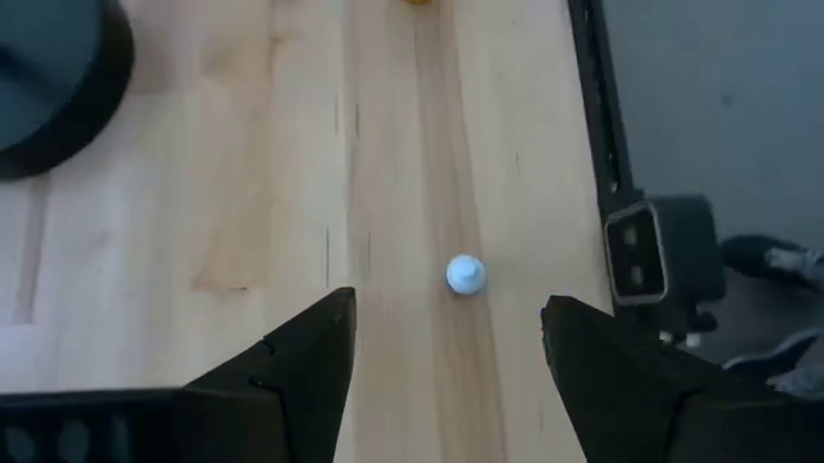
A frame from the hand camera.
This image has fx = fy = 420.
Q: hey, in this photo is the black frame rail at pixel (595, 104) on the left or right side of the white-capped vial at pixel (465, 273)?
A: right
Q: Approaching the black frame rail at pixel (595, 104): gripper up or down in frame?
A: up
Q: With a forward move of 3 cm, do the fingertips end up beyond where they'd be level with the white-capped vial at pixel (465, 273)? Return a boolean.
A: false
